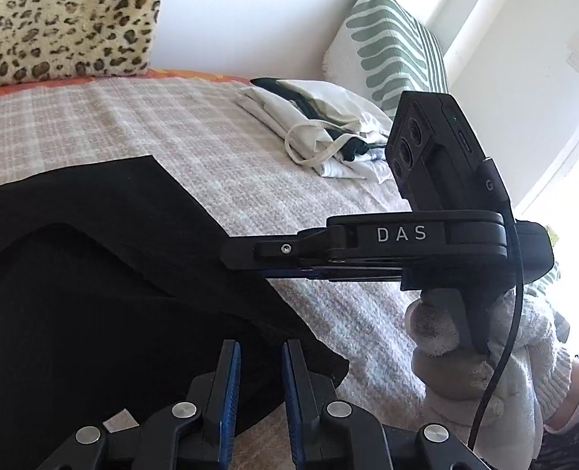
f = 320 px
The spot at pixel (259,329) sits sixteen centimetres from the camera.
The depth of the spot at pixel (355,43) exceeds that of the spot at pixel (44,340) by fifty-six centimetres.
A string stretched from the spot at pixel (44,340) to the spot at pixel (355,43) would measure eighty-one centimetres.
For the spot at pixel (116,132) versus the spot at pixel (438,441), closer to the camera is the spot at pixel (438,441).
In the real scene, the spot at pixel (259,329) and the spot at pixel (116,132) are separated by twenty-one centimetres, point to point.
